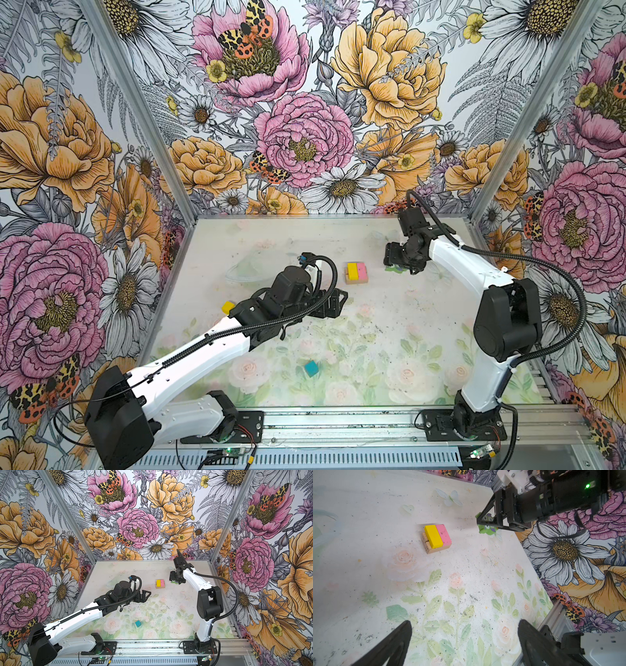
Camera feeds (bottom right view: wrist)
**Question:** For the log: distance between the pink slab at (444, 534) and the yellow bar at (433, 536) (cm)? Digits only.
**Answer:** 3.3

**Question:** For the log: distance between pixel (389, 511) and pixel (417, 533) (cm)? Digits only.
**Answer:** 9.2

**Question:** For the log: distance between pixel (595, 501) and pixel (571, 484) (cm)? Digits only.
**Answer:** 4.1

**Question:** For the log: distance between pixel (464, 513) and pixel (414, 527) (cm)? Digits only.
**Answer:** 22.4

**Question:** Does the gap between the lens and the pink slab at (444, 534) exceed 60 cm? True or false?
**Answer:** false

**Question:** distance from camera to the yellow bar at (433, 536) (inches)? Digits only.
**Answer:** 11.8

